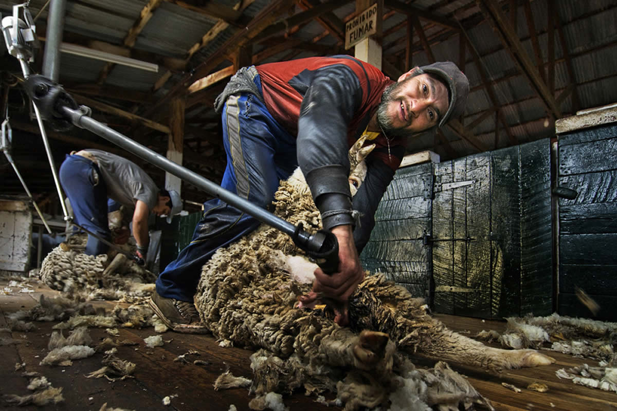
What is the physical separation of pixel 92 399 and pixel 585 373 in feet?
5.50

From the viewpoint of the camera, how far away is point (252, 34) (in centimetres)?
428

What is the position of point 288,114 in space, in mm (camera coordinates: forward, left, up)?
(1722, 91, 418)

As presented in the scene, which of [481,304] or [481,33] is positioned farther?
[481,33]

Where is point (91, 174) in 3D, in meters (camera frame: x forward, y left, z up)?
(3.92, 2.27, 0.33)

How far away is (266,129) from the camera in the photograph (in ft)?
5.82

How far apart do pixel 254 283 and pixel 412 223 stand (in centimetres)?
284

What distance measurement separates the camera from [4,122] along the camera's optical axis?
303 cm

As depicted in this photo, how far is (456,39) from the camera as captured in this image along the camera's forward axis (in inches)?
266

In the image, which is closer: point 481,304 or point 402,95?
point 402,95

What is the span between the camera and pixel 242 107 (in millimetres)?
1780

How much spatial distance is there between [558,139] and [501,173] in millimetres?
514

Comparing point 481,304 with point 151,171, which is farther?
point 151,171

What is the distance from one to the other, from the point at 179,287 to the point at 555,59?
747 centimetres

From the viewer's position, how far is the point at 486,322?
10.3 feet

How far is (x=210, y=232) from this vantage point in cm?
175

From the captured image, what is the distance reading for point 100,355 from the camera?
132cm

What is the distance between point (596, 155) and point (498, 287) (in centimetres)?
132

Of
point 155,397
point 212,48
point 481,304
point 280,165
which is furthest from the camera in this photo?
point 212,48

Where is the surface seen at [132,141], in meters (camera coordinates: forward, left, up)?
(1.34, 0.63, 0.23)

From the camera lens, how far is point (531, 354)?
1.49 metres

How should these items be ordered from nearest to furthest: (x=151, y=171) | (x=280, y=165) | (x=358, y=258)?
(x=358, y=258) → (x=280, y=165) → (x=151, y=171)

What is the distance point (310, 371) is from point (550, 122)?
7.49m
